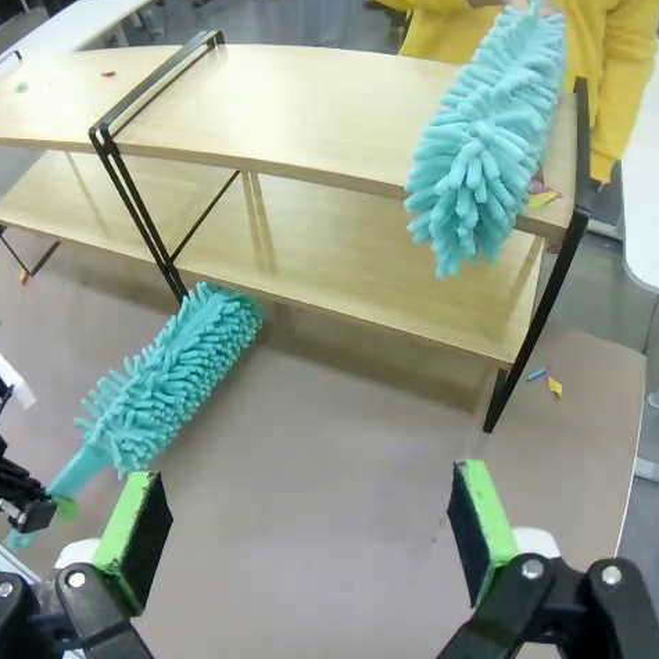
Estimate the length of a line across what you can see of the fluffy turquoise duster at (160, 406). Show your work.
Physical span ≈ 8.6 cm
Opposite edges: (123, 374), (182, 424)
Span in the image = √((182 - 123)² + (424 - 374)²) = 77 px
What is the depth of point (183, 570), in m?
0.518
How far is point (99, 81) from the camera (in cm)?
50.2
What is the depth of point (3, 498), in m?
0.391
